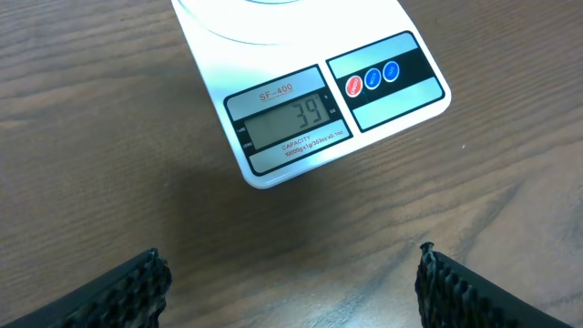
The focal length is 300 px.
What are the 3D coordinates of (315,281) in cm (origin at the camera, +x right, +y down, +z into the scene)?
(1.4, 7.0, 17.7)

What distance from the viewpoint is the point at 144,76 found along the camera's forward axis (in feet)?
0.709

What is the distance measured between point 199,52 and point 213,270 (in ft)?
0.461

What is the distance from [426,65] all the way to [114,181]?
0.225 meters

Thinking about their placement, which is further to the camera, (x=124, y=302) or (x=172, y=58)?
(x=172, y=58)

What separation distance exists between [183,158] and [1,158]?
0.394 feet

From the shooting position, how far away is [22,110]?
20.5 centimetres

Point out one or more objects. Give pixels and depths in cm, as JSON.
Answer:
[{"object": "scale", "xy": [383, 73], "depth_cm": 20.1}]

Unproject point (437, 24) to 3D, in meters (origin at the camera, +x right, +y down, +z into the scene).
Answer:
(0.117, -0.114, 0.238)

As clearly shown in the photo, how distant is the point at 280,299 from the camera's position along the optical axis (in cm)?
17.4

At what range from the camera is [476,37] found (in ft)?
0.771

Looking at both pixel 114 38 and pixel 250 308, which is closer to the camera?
pixel 250 308

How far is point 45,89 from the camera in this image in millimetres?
211

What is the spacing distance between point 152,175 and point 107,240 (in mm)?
47

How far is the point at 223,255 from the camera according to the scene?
0.591 feet

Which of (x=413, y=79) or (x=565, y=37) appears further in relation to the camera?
(x=565, y=37)

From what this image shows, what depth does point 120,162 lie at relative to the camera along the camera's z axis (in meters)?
0.196

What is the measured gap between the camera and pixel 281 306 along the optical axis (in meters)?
0.173
